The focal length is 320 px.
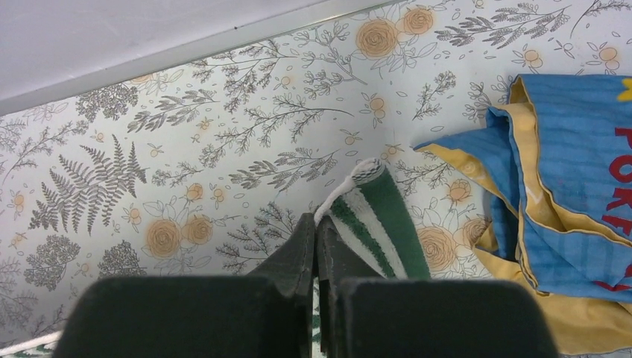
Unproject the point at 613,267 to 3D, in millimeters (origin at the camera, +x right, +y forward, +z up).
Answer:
(181, 196, -51)

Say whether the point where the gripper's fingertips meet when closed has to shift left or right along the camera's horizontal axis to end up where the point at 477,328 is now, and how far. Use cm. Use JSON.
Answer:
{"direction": "right", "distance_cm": 1.6}

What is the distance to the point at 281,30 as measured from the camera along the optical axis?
1.087ft

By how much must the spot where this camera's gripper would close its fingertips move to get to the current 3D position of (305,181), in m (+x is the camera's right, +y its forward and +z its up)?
(-0.011, 0.158, 0.019)

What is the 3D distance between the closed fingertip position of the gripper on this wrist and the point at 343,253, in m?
0.05

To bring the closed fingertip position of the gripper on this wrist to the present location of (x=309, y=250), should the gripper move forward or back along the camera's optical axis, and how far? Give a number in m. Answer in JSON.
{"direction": "back", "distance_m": 0.051}

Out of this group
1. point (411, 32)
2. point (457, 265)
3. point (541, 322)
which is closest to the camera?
point (541, 322)

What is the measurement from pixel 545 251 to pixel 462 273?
7.3 centimetres

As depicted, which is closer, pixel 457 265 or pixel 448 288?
pixel 448 288

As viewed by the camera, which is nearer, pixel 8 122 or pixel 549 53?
pixel 549 53

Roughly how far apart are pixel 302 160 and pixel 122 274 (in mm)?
223

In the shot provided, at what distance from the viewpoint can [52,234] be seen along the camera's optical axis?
355mm

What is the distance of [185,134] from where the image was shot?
1.109ft

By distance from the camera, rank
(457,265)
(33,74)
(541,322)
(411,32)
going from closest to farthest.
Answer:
(541,322) → (457,265) → (411,32) → (33,74)

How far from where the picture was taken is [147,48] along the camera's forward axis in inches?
13.89

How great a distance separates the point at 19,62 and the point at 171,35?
0.16m

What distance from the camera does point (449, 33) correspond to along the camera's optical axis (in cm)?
29.8

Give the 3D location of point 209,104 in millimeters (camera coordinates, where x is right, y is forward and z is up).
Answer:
(-114, 337, 83)

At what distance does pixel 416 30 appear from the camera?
30.4cm

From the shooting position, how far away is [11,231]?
14.40 inches

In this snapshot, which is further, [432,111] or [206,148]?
[206,148]

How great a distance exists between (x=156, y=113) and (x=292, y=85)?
0.502ft

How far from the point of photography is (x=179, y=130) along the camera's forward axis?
1.116 ft

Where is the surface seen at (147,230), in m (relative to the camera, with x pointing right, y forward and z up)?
(-0.178, 0.333, -0.049)

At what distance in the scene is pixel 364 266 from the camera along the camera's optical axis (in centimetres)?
8.6

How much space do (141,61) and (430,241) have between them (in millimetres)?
359

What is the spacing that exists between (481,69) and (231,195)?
0.858 ft
